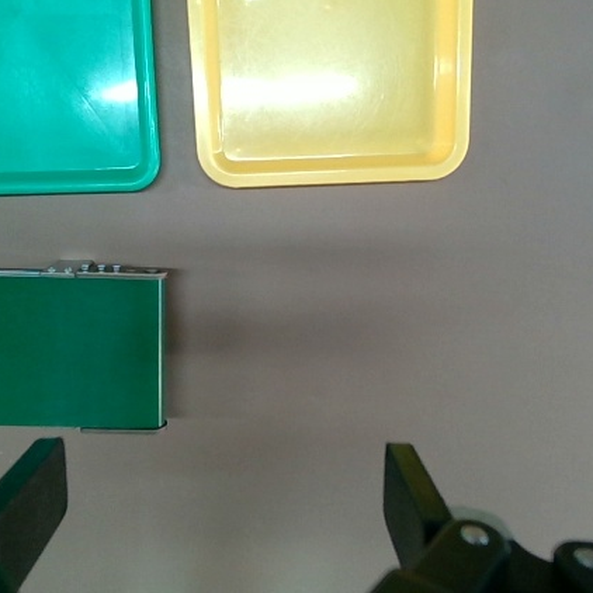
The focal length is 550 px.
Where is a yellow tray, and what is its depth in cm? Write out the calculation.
Position in the image: (333, 23)
Endpoints: (191, 52), (470, 52)
Apparent size = 470 - 191 = 279 px
Physical size ~ 26.5 cm
Distance from the camera = focal length * physical size / apparent size = 550 * 26.5 / 279 = 52.2 cm
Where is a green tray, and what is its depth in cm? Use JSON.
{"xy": [14, 37], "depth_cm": 52.0}
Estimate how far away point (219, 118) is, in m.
0.540
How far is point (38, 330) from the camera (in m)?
0.505
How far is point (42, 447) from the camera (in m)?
0.140
